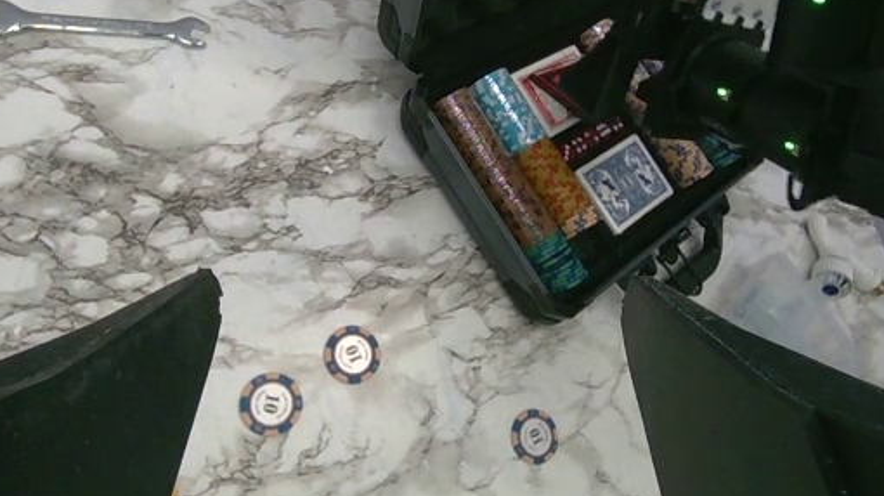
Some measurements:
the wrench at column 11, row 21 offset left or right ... Left 29 centimeters
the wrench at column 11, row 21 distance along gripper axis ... 31 centimeters
